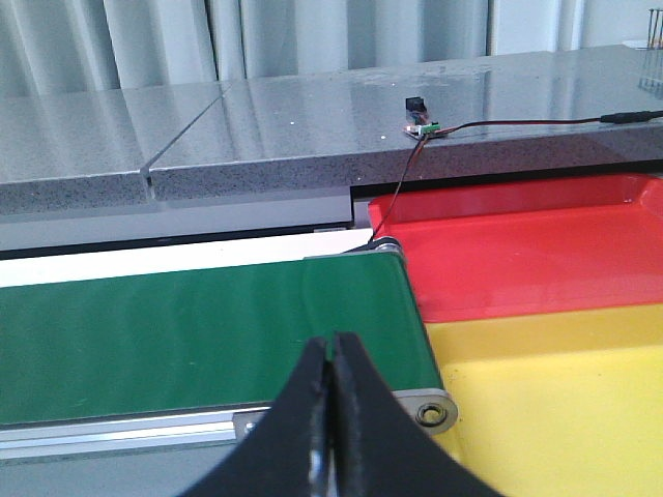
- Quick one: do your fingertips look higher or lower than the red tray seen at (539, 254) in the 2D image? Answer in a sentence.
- The fingertips are lower in the 2D image.
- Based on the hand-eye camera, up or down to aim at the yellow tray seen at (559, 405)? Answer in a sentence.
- In my own camera frame, to point at the yellow tray seen at (559, 405) I have to go down.
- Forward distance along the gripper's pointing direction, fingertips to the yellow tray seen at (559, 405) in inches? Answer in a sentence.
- Projected onto the approach axis, the distance from the fingertips to the yellow tray seen at (559, 405) comes to 6.9 in.
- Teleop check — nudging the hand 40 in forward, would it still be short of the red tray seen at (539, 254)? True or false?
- false
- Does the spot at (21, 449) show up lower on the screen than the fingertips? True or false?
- True.
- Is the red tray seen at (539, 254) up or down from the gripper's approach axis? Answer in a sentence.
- For pointing at the red tray seen at (539, 254), the required vertical shift in the tool frame is down.
